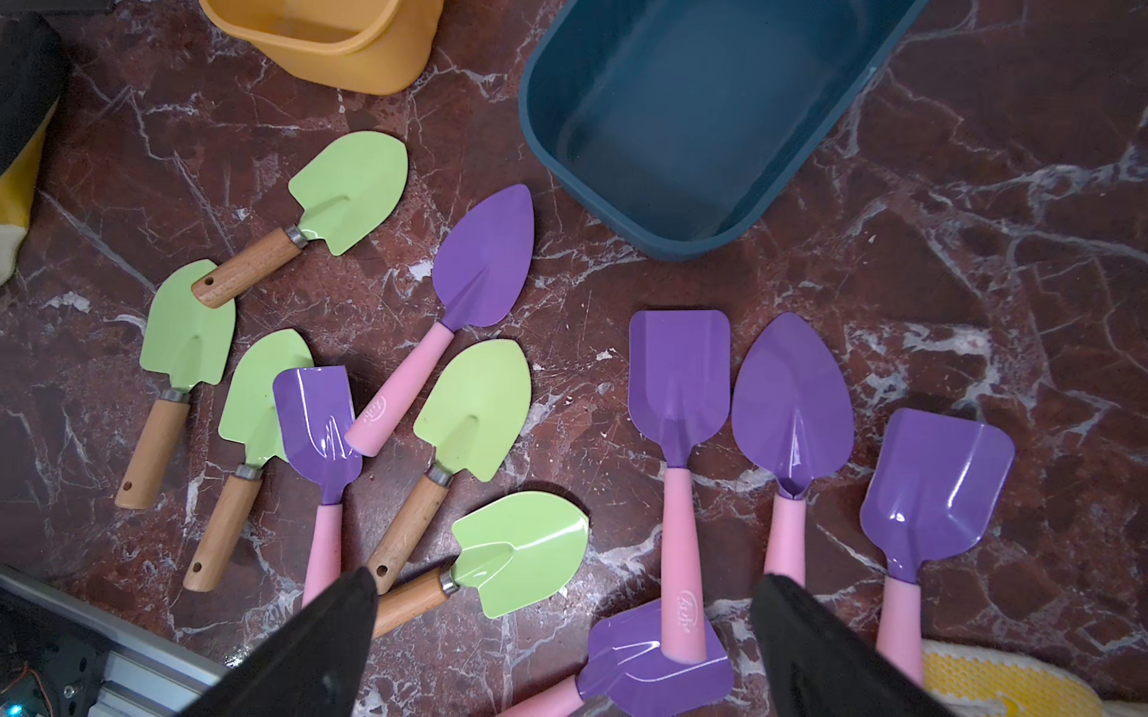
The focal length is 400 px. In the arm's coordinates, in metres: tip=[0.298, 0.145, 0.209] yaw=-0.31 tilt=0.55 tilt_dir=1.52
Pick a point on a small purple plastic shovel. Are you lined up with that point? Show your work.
Small purple plastic shovel: at (946, 459)
Where the gripper would land: (607, 455)
Gap right in the picture: about 0.207 m
Gap up in the picture: about 0.006 m
Picture right, in the arm's axes = (cos(yaw), sin(yaw)) = (cos(-0.31), sin(-0.31)) = (0.952, -0.305)
Picture up, in the arm's axes = (-sin(yaw), cos(yaw)) = (0.305, 0.952)
Move = gap right * picture right + gap up * picture up = 0.207 * (0.952, -0.305) + 0.006 * (0.305, 0.952) = (0.199, -0.057) m
New position = tip + move = (0.298, 0.145) + (0.199, -0.057) = (0.497, 0.088) m
Distance to move = sqrt(0.199^2 + (-0.057)^2) = 0.207 m
Lined up (within 0.02 m)? 0.207 >= 0.02, so no
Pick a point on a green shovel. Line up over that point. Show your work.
Green shovel: at (249, 424)
Where the gripper would land: (607, 455)
Gap right in the picture: about -0.292 m
Gap up in the picture: about 0.016 m
Picture right, in the arm's axes = (cos(yaw), sin(yaw)) = (cos(-0.31), sin(-0.31)) = (0.952, -0.305)
Picture up, in the arm's axes = (-sin(yaw), cos(yaw)) = (0.305, 0.952)
Move = gap right * picture right + gap up * picture up = -0.292 * (0.952, -0.305) + 0.016 * (0.305, 0.952) = (-0.273, 0.104) m
New position = tip + move = (0.298, 0.145) + (-0.273, 0.104) = (0.025, 0.249) m
Distance to move = sqrt((-0.273)^2 + 0.104^2) = 0.292 m
Lined up already (within 0.02 m)? 0.292 >= 0.02, so no
